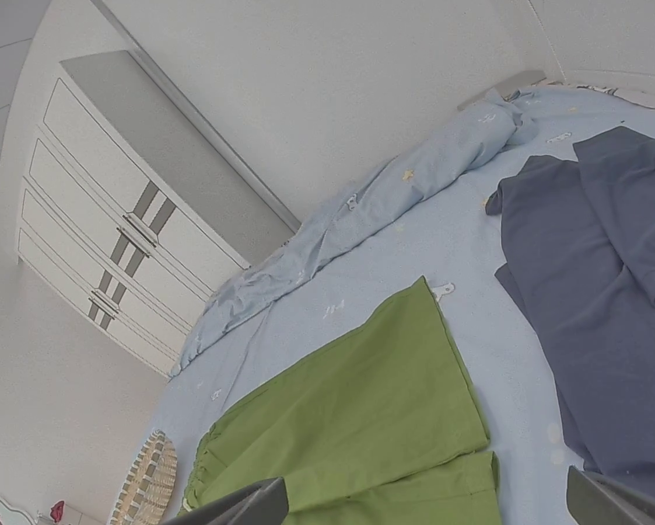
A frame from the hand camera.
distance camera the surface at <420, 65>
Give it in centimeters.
Its depth is about 136.0 cm.
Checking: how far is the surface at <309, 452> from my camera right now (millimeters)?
Depth: 281 mm.
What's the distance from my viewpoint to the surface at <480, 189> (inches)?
The depth is 20.0 in.
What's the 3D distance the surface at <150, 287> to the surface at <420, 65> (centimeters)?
It's about 189.4 cm.
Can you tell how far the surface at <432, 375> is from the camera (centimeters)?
Roughly 26.4 cm.
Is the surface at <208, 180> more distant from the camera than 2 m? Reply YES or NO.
NO
